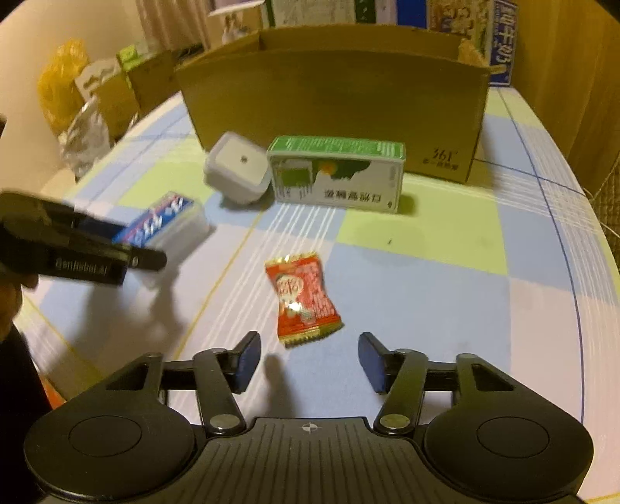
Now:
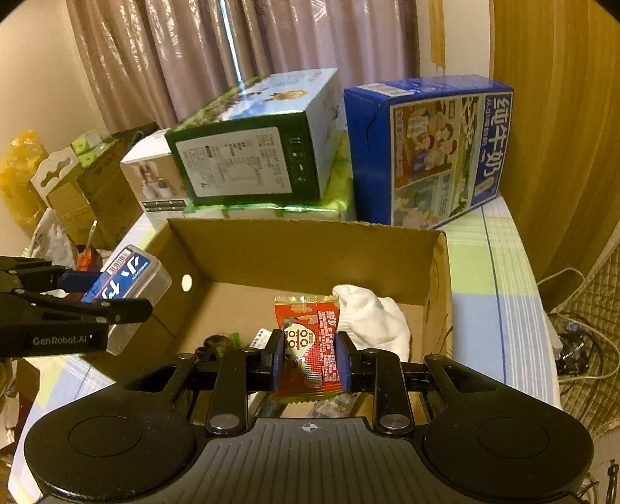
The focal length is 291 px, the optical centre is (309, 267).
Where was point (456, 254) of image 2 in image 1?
hidden
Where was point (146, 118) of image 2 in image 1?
[189, 40]
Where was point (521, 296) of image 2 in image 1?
[532, 127]
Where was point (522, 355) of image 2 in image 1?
[539, 150]
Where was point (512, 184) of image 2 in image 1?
[523, 85]
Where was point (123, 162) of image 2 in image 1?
[210, 14]
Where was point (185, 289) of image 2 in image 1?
hidden
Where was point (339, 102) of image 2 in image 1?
out of view
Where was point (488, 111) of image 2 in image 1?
[496, 11]
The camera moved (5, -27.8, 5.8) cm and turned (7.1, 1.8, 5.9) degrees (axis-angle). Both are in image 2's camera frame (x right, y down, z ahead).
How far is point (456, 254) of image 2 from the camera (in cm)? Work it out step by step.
In image 1: hidden, so can't triangulate
Estimated depth: about 40.3 cm
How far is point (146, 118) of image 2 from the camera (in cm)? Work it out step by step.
In image 1: (189, 40)
Lens distortion: too large to triangulate
Estimated depth: about 136.5 cm
